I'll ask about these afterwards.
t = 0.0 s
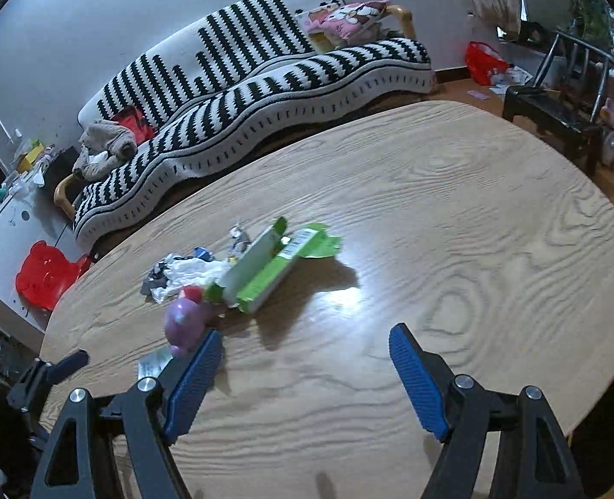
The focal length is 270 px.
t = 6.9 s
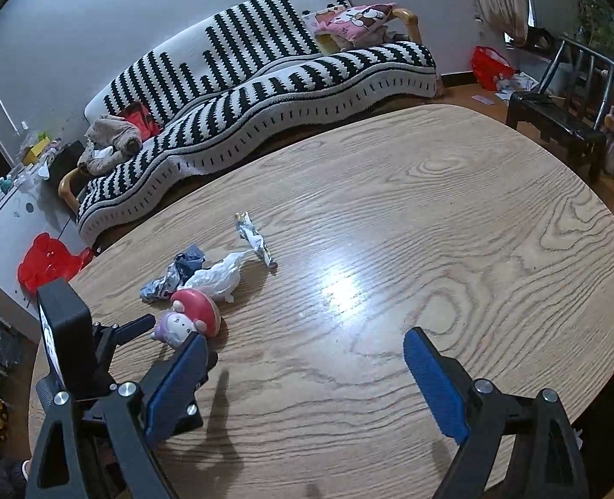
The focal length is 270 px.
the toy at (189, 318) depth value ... 23.1 centimetres
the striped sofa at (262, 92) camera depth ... 78.4 centimetres
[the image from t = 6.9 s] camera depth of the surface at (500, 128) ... 32.3 centimetres
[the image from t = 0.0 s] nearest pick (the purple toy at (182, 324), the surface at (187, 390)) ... The surface at (187, 390)
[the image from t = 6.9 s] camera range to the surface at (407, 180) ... 30.5 centimetres
